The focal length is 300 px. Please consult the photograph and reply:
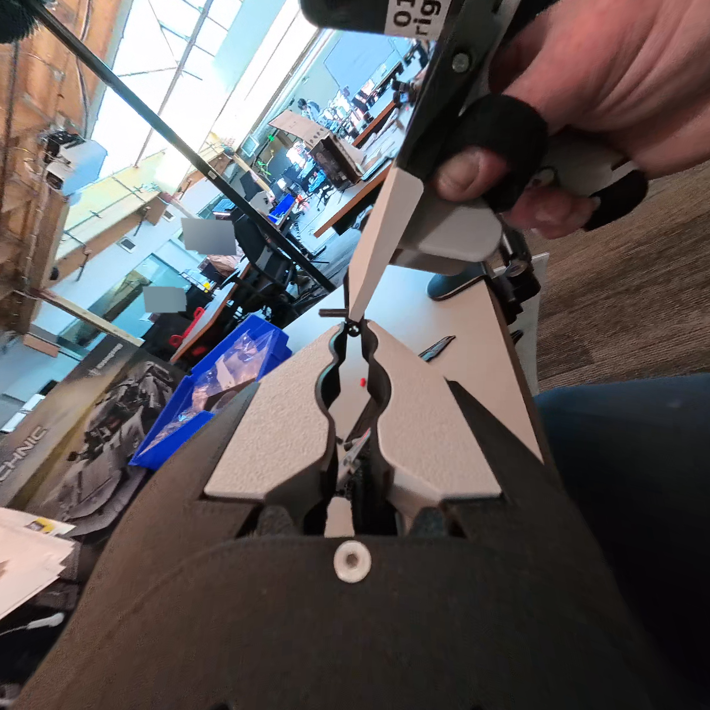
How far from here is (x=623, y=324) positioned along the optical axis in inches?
35.87

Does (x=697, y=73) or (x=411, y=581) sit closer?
(x=411, y=581)

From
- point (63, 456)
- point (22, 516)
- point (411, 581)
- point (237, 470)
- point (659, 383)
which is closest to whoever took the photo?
point (411, 581)

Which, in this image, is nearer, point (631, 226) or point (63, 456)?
point (63, 456)

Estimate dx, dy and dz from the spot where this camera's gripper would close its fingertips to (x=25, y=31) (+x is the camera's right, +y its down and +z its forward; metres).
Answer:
(-1.201, -1.161, 0.934)

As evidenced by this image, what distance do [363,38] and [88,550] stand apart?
5.944 metres

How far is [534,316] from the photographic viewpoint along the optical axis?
1.867ft

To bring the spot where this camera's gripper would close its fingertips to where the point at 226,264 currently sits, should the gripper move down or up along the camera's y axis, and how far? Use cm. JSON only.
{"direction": "up", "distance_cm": 92.3}

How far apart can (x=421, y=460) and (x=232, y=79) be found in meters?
6.832

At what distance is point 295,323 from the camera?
67.8 cm

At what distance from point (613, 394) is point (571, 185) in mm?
240

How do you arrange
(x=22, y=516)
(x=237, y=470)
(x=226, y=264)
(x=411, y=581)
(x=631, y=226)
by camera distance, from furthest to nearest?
(x=226, y=264) → (x=631, y=226) → (x=22, y=516) → (x=237, y=470) → (x=411, y=581)

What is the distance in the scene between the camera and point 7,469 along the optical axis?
17.31 inches

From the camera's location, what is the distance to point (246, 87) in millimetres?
4986

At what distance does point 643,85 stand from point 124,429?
28.98 inches

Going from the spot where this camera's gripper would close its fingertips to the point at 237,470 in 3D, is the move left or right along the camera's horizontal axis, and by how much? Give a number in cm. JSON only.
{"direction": "left", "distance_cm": 2.7}

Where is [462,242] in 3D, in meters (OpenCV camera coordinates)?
(0.048, -0.050, 0.134)

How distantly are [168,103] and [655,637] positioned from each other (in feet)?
23.449

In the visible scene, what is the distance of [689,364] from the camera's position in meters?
0.749

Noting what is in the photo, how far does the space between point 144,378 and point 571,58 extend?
742 millimetres

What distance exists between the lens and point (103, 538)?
475 mm

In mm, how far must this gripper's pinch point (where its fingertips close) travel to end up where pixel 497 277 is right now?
254

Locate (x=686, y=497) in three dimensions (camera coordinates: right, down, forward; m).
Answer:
(0.223, 0.095, 0.200)

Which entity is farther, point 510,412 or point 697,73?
point 510,412

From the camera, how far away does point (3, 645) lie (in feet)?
1.130

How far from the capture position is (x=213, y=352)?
614mm

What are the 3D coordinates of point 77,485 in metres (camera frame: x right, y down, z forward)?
(-0.449, 0.211, 0.482)
